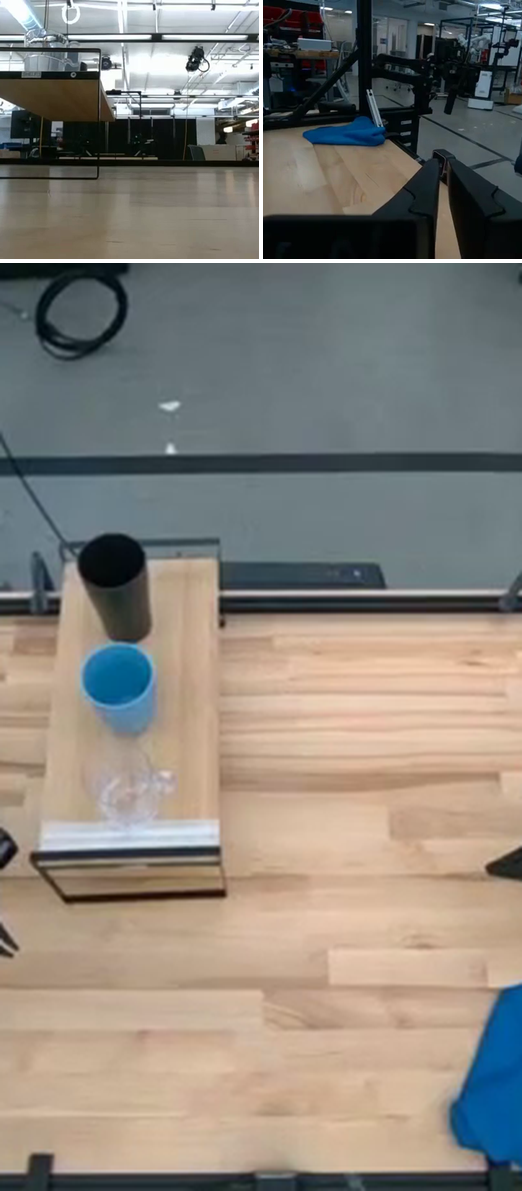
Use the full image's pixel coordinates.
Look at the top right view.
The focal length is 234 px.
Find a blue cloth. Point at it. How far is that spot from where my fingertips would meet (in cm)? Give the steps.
Where the fingertips would meet: pixel (446, 172), depth: about 11.0 cm
Blue cloth: pixel (346, 134), depth: about 63.5 cm
Ahead = object depth - fingertip depth = 63.5 - 11.0 = 52.5 cm
Right of the fingertips: about -22.4 cm
Down from the fingertips: about -1.1 cm
Total distance = sqrt(ahead^2 + right^2 + down^2) = sqrt(52.5^2 + (-22.4)^2 + (-1.1)^2) = 57.1 cm
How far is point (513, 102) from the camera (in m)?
5.406
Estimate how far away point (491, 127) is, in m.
3.804
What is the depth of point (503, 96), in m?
5.427
